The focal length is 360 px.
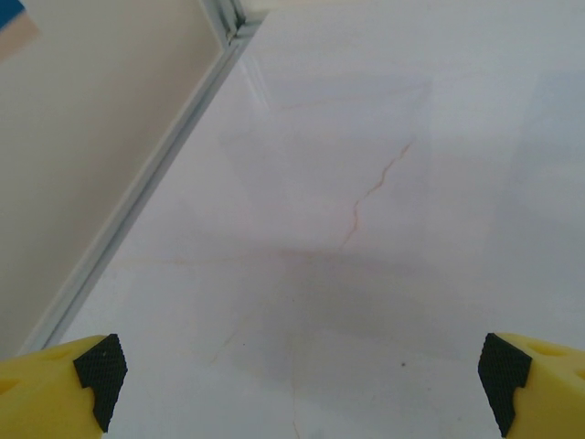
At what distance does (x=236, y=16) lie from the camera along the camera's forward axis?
19.17 inches

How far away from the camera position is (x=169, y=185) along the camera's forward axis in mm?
315

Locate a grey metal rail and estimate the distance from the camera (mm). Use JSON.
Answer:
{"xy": [155, 174], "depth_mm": 342}

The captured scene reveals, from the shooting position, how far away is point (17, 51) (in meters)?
0.279

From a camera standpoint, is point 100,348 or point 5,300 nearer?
point 100,348

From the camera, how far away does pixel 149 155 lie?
1.281 feet

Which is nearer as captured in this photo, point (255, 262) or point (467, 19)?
point (255, 262)

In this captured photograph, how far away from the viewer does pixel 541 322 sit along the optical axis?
0.179 metres

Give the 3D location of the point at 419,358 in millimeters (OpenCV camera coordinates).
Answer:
(65, 72, 185)

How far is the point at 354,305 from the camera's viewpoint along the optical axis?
0.210 meters

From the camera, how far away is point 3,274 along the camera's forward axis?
0.935 ft

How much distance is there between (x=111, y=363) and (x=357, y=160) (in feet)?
0.724

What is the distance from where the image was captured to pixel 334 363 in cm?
19.5

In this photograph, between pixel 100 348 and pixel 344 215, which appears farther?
pixel 344 215

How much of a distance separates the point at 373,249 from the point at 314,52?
0.794 ft

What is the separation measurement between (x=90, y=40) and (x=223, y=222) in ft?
0.733

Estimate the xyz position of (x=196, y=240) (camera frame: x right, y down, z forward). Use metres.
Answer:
(-0.073, 0.017, 0.272)

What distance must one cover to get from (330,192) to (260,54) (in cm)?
22.4
